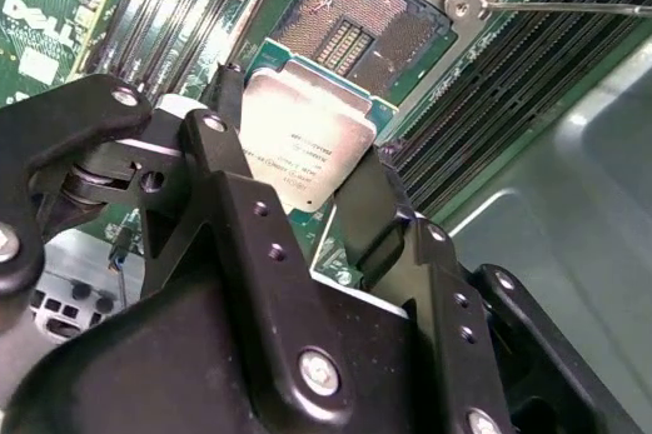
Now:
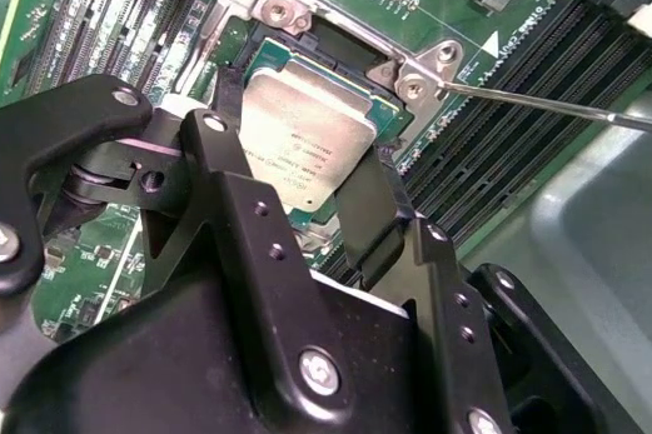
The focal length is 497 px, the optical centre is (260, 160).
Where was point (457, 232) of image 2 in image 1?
[488, 149]
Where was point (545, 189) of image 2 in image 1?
[568, 113]
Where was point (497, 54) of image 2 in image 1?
out of view
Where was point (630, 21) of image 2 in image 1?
out of view
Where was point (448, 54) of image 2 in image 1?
out of view
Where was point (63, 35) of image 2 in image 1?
out of view
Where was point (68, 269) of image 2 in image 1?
hidden
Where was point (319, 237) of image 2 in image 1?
hidden
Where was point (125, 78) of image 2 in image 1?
out of view
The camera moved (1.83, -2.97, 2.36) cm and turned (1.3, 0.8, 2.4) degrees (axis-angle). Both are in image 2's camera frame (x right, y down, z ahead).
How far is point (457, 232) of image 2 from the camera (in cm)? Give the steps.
In image 1: (488, 149)
Lens distortion: small
With the camera's turn undone = (488, 149) rotated by (-1.3, -0.8, -2.4) degrees = (479, 151)
Shift in y = 151 - 232 = -81 px
Pixels from centre = 151 - 160 = -9 px
Depth = (focal length × move down - pixels from centre × move ahead) / shift = (497 × (-2.97) - (-9) × 2.36) / (-81) = (-1476.09 - (-21.24)) / (-81) = -1454.85 / (-81) = 18.0 cm
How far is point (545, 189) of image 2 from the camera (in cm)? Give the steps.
In image 1: (568, 113)
Lens distortion: small
With the camera's turn undone = (568, 113) rotated by (-1.3, -0.8, -2.4) degrees = (556, 112)
Shift in y = 112 - 189 = -77 px
Pixels from centre = 112 - 160 = -48 px
Depth = (focal length × move down - pixels from centre × move ahead) / shift = (497 × (-2.97) - (-48) × 2.36) / (-77) = (-1476.09 - (-113.28)) / (-77) = -1362.81 / (-77) = 17.7 cm
